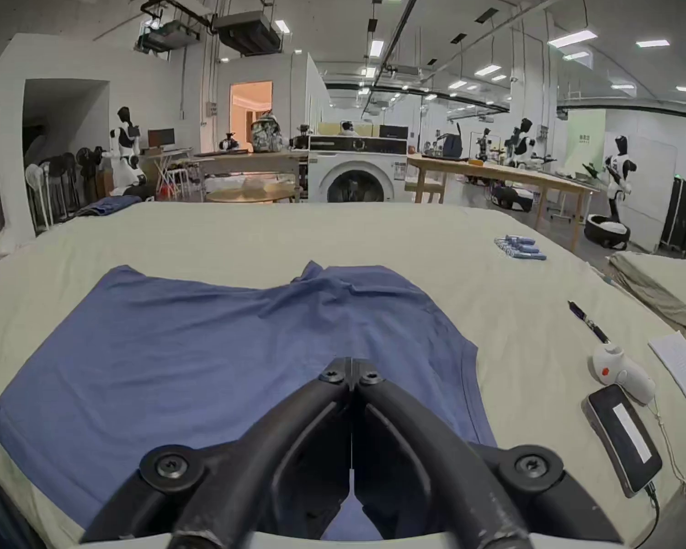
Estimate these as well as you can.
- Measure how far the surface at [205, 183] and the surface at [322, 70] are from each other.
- Roughly 7.58 m
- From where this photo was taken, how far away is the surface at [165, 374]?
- Roughly 0.27 m
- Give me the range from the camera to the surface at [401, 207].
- Roughly 0.98 m
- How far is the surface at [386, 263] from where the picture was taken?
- Roughly 0.55 m
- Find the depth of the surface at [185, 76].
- Roughly 4.13 m
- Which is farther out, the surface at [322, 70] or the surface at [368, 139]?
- The surface at [322, 70]
